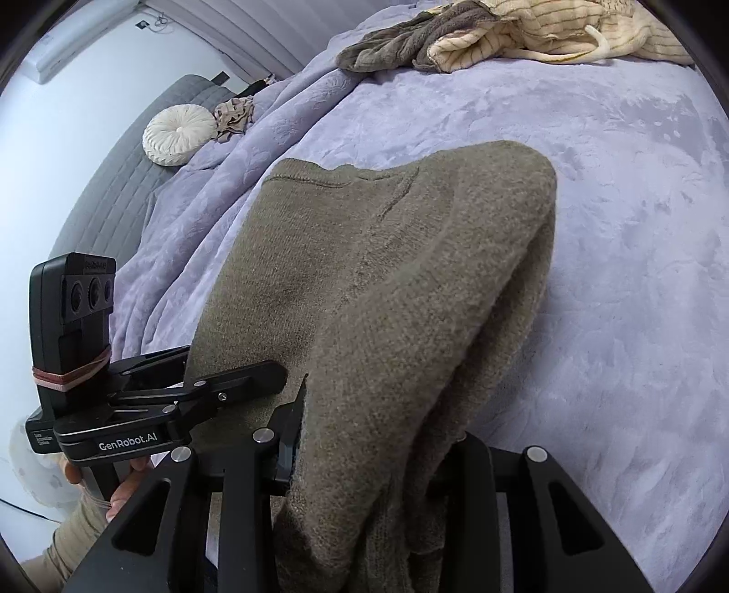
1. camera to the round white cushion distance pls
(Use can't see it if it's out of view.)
88.0 cm
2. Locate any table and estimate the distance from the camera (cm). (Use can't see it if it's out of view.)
can't see it
